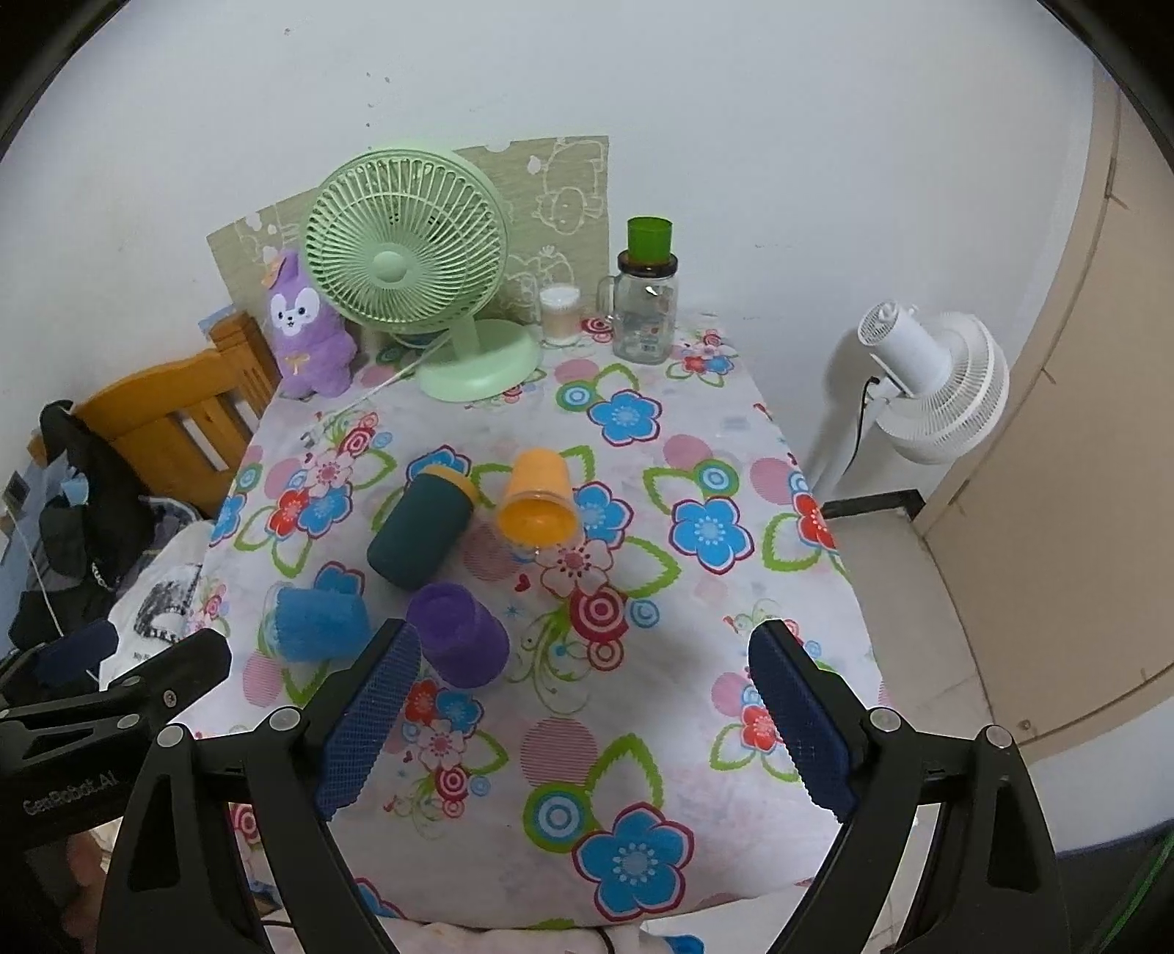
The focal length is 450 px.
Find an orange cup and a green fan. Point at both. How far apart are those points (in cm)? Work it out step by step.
Orange cup: pixel (536, 511), depth ≈ 39.4 cm
Green fan: pixel (405, 240), depth ≈ 33.4 cm
Offset across the image ≈ 27.1 cm
Depth offset = 39.4 - 33.4 = 6.0 cm
Distance = sqrt(offset across the image^2 + depth offset^2) = sqrt(27.1^2 + 6.0^2) = 27.8 cm
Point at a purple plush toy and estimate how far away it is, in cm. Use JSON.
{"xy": [315, 349], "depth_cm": 51.9}
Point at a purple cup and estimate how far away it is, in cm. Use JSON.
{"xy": [462, 637], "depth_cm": 28.3}
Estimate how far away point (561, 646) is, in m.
0.35
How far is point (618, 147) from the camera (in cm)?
45.2
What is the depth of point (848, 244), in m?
0.56
